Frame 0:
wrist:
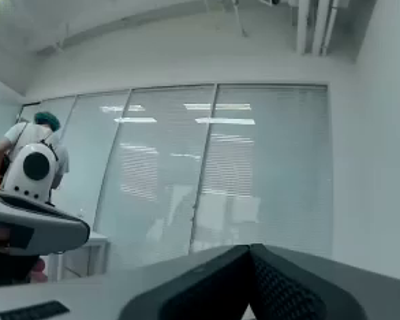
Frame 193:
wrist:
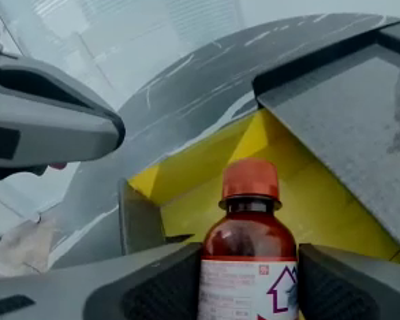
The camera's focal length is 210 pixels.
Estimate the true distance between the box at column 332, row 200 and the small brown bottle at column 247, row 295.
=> Approximately 0.3 ft.
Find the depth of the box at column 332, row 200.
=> Approximately 0.4 ft.
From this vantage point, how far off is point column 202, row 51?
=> Approximately 1.4 ft.
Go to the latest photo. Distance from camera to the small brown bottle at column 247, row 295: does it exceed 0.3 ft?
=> No.
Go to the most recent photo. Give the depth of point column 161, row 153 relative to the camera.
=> Approximately 0.8 ft.
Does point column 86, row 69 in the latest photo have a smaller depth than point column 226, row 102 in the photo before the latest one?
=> Yes.
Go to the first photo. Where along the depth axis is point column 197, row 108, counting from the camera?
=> Approximately 6.9 ft.
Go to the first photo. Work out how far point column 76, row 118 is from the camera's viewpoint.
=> Approximately 9.4 ft.
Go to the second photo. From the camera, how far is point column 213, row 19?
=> Approximately 3.2 ft.
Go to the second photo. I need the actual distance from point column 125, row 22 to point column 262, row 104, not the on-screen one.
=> Approximately 2.6 ft.
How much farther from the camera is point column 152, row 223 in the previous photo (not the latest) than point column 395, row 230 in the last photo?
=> 6.2 ft.
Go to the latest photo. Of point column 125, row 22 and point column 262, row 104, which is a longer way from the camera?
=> Point column 125, row 22.
